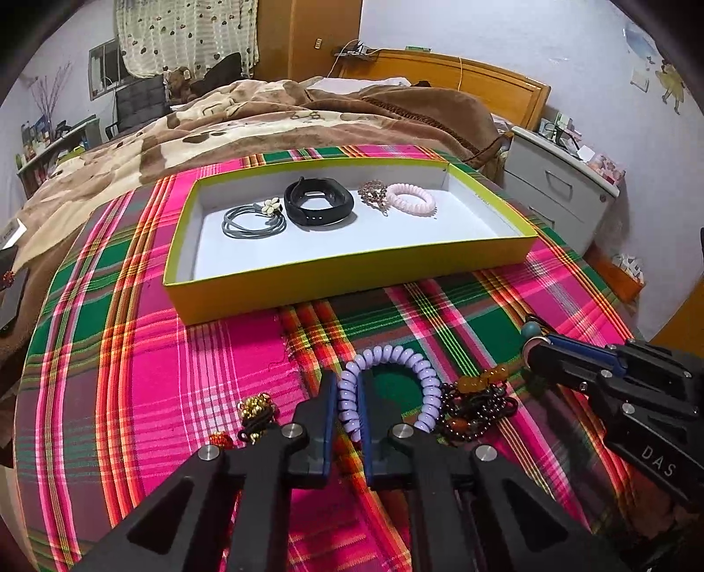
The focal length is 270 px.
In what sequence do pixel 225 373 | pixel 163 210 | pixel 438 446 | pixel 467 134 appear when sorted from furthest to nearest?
pixel 467 134
pixel 163 210
pixel 225 373
pixel 438 446

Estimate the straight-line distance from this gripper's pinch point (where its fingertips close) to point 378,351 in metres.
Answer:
0.021

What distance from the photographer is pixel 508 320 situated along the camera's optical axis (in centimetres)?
16.7

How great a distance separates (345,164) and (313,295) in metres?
0.165

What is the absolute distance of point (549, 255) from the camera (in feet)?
0.766

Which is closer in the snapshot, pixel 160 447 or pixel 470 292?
pixel 160 447

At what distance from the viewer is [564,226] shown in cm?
63.7

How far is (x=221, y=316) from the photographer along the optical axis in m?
0.145

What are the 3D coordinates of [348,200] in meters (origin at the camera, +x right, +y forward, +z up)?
(-0.001, 0.213, 0.089)

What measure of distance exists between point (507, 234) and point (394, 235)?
120 millimetres

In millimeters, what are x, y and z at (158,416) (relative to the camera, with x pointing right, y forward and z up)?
(-98, 105, -56)

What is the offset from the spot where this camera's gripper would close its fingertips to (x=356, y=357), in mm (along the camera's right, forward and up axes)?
(4, 5, 10)

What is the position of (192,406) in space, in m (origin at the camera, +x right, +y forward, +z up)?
(-0.078, 0.112, -0.049)

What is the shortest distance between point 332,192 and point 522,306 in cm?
18.7

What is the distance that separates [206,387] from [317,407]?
0.218 ft

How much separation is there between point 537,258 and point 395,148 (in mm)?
295

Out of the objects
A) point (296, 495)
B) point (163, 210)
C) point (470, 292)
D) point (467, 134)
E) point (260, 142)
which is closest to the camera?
point (296, 495)

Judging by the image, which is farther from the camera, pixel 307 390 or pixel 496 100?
pixel 496 100

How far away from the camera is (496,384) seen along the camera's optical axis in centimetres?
11.4

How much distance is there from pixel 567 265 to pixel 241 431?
33.4cm

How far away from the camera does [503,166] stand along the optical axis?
715mm

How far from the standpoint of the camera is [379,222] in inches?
8.74

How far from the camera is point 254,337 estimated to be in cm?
14.3

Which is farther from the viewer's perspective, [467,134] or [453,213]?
[467,134]

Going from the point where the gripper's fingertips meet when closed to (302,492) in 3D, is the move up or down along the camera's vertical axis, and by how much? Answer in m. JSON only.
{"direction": "down", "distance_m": 0.044}

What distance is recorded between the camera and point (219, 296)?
0.134 m

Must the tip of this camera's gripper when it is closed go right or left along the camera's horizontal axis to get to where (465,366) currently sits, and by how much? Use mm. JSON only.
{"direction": "right", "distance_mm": 67}
